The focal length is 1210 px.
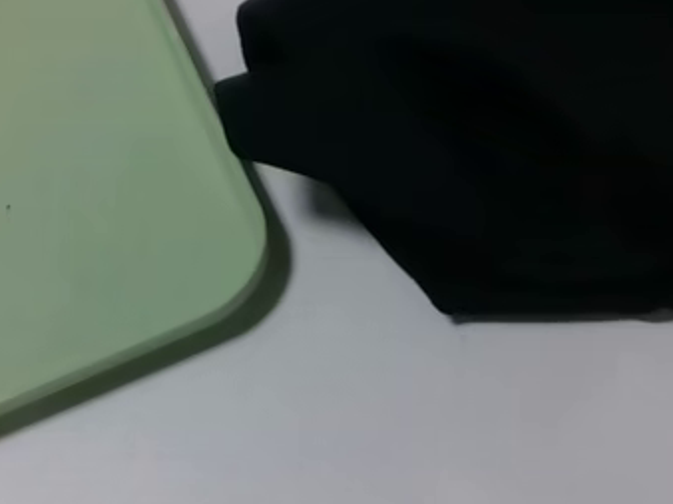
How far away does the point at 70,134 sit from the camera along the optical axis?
0.45 metres

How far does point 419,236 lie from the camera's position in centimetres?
39.5

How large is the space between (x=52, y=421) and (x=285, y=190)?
11.3 centimetres

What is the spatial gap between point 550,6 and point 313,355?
0.15m

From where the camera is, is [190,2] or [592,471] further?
[190,2]

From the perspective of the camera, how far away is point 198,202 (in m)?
0.42

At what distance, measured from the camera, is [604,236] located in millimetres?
383

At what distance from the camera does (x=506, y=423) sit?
1.226 ft

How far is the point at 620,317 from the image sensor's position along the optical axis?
38.6cm

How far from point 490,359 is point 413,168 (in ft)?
0.22

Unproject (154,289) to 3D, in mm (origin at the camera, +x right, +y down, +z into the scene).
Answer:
(-62, 13, 407)

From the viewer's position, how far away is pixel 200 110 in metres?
0.44

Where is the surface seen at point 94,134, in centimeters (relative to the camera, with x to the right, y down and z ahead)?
(-8.9, -4.3, 44.5)

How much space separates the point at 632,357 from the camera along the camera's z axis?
14.96 inches

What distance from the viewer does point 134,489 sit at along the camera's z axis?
0.38 metres

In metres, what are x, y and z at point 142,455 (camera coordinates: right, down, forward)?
(-0.062, 0.065, 0.383)

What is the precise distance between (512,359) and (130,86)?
0.18m

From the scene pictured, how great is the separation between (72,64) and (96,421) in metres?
0.15

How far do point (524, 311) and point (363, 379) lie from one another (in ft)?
0.18
